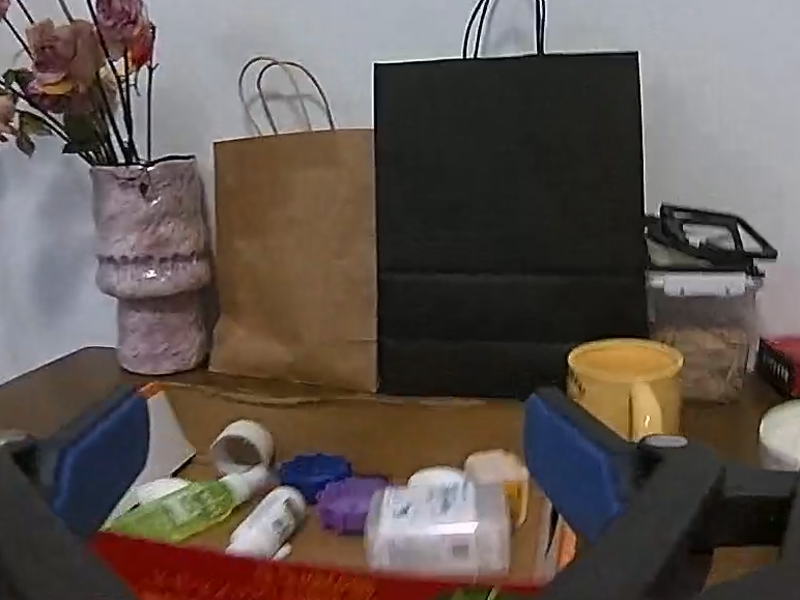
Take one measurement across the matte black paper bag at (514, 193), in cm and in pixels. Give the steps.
Actual size ~ 25.3 cm
Edges: (374, 196), (644, 192)
Apparent size = sqrt((644 - 374)**2 + (196 - 192)**2) = 270 px
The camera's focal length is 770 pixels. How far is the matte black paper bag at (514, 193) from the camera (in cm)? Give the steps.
Depth = focal length * actual size / apparent size = 770 * 25.3 / 270 = 72.2 cm
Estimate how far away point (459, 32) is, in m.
0.80
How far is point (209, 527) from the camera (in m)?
0.49
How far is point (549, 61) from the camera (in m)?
0.66
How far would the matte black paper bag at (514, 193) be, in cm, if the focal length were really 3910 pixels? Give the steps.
Depth = focal length * actual size / apparent size = 3910 * 25.3 / 270 = 366.4 cm
